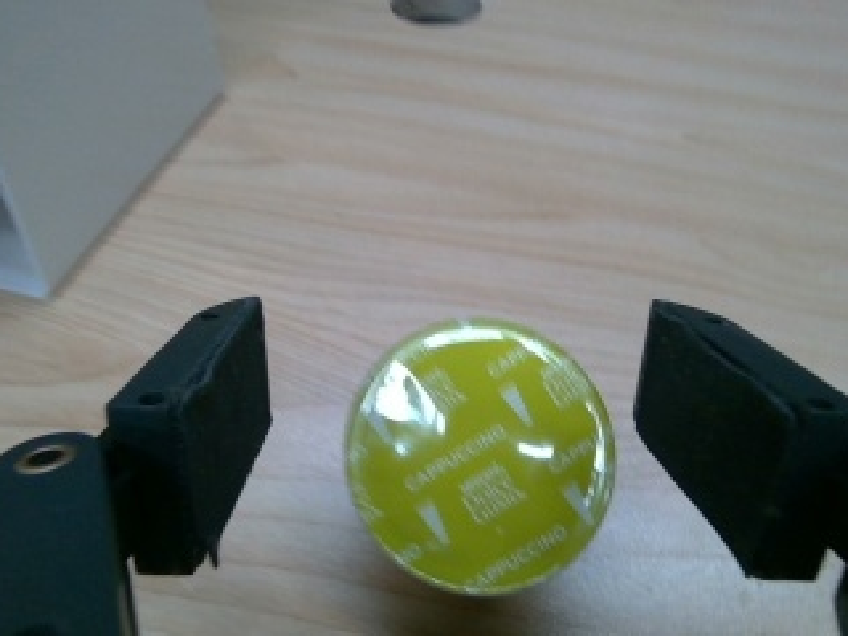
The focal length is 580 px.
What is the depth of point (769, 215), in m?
0.207
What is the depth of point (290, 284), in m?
0.186
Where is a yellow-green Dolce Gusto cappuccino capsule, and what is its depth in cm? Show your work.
Location: (480, 451)
Endpoints: (480, 321), (480, 594)
Size in pixels = 594 - 321 = 273 px
Actual size ≈ 5.0 cm
Depth = focal length * actual size / size in pixels = 580 * 5.0 / 273 = 10.6 cm
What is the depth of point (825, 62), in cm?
27.4
